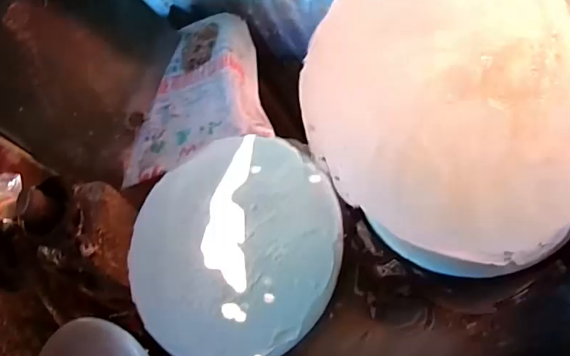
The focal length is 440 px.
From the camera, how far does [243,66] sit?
44.81 inches

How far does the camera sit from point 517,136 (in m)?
0.416

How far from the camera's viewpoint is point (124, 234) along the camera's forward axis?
3.153ft

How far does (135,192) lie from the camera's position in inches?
40.55

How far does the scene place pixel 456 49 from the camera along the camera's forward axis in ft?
1.379

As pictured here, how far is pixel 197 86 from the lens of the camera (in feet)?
3.529

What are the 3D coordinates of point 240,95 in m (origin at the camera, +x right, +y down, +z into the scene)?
(-0.110, -0.193, 1.050)

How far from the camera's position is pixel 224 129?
38.70 inches

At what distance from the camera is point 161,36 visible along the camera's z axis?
1098mm

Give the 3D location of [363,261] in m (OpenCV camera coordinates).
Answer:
(0.129, 0.142, 0.741)

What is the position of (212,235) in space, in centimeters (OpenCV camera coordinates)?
(-11.5, 8.8, 68.1)

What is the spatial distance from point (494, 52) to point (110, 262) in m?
0.824

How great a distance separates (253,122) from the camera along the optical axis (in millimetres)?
1012
